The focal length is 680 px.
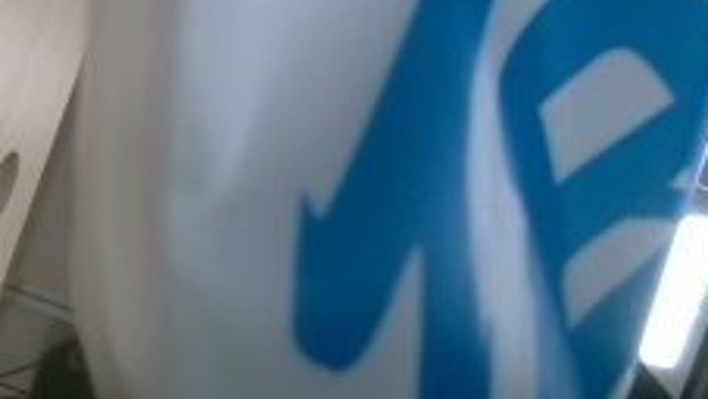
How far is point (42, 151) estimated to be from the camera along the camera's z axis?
1.508ft

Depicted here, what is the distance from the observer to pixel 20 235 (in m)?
0.49

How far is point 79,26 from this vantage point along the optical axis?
0.45 m

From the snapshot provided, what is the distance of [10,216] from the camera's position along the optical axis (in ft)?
1.43

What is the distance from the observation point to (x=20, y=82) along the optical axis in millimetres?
365

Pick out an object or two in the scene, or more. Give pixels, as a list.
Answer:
- bag (450,204)

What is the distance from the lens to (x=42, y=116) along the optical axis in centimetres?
43.2

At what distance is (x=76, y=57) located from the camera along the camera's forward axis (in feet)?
1.53
